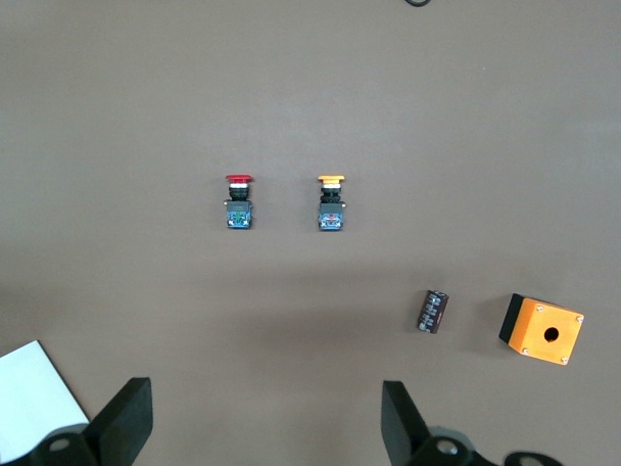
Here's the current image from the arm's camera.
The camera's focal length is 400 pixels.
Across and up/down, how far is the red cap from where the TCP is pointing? Left by 7.3 centimeters and up by 11.1 centimeters.
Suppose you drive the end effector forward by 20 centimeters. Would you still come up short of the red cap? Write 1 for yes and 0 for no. 1
